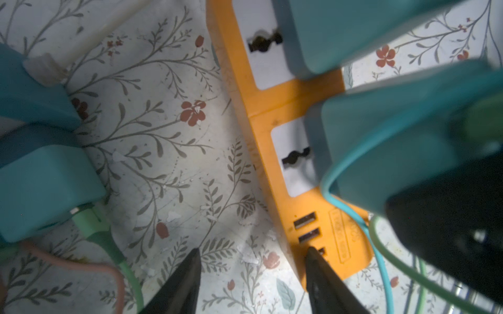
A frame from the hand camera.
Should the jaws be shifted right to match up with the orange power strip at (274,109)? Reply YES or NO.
YES
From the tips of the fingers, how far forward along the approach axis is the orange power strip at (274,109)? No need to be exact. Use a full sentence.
For the fingertips to be even with the orange power strip at (274,109), the arm must advance 0.02 m.
